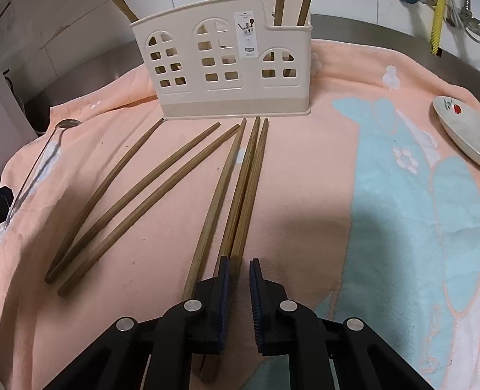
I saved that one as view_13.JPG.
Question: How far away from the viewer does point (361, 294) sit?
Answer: 4.2 inches

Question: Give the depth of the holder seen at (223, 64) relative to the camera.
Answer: 7.9 inches

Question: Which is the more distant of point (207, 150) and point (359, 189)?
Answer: point (207, 150)

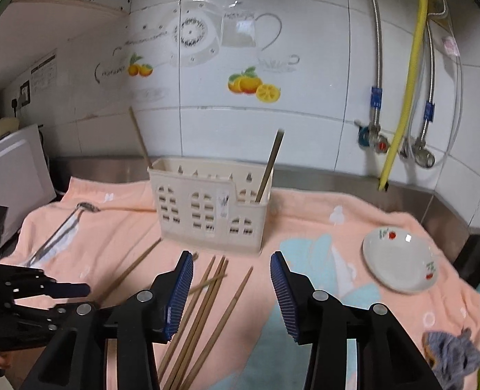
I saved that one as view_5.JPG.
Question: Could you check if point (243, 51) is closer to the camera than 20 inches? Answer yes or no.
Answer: yes

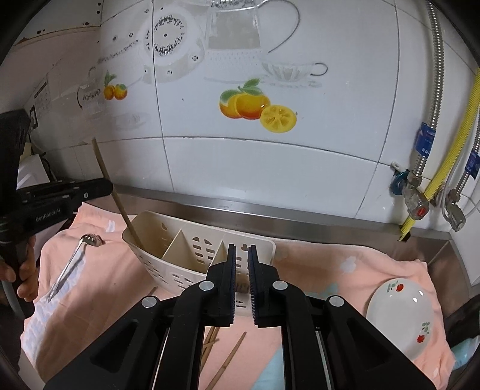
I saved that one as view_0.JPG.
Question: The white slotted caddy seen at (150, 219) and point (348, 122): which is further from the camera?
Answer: the white slotted caddy seen at (150, 219)

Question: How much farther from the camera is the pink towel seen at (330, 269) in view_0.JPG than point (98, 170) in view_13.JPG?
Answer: 3.5 inches

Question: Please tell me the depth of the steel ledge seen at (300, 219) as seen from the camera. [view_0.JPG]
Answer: 11.0 inches

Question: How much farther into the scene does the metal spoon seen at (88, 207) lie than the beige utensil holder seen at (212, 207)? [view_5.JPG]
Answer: 3.4 inches

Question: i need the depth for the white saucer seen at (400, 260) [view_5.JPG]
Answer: 12.5 inches

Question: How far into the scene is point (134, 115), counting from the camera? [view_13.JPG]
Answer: 11.8 inches

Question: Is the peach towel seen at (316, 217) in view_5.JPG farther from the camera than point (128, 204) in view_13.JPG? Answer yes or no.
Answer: yes

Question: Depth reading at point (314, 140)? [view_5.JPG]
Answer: 15.4 inches

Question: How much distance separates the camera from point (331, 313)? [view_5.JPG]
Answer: 2.5 inches

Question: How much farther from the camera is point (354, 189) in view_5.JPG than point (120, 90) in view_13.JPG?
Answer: 3.5 inches

